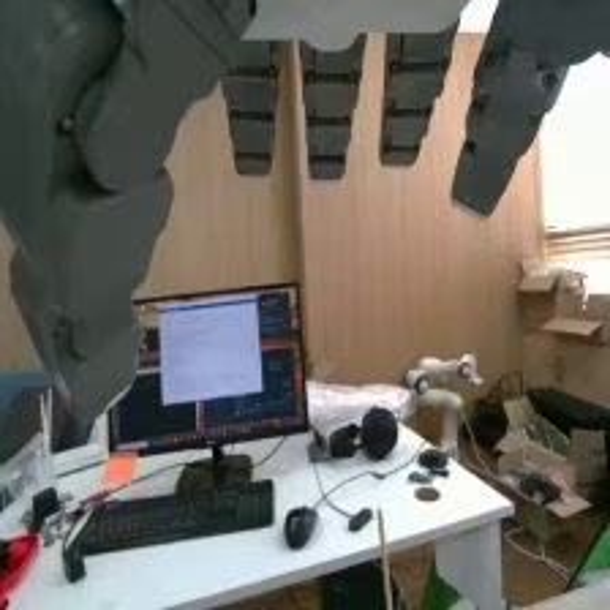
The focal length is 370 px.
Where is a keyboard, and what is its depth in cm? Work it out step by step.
Position in the image: (132, 524)
Endpoints: (83, 531), (272, 502)
Apparent size = sqrt((272 - 83)**2 + (531 - 502)**2) = 191 px
True size ~ 41.7 cm
Distance = focal length * true size / apparent size = 370 * 41.7 / 191 = 80.8 cm
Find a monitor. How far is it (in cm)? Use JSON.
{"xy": [181, 396], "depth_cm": 99.8}
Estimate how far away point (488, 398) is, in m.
2.993
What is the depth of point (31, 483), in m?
0.947
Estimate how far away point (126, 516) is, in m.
0.856
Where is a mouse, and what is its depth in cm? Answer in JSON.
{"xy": [300, 524], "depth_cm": 75.2}
